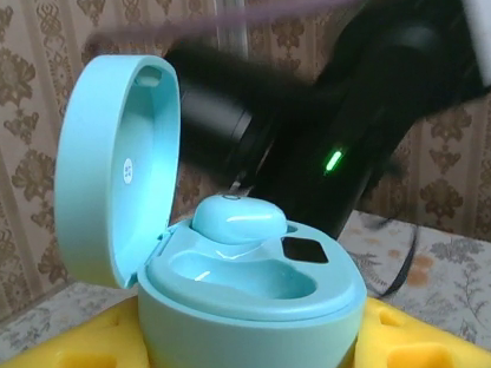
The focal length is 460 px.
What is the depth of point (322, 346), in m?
0.07
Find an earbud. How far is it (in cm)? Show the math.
Location: (233, 221)
Edges: (192, 219), (286, 219)
Span in the image = 286 - 192 = 94 px
True span ~ 2.0 cm
Distance = focal length * true span / span in the image = 460 * 2.0 / 94 = 9.8 cm
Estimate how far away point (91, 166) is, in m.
0.06
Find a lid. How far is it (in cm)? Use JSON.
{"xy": [120, 92], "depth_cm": 6.5}
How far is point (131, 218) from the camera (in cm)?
9.2
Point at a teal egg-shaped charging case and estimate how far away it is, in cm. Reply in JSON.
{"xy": [251, 297], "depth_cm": 6.7}
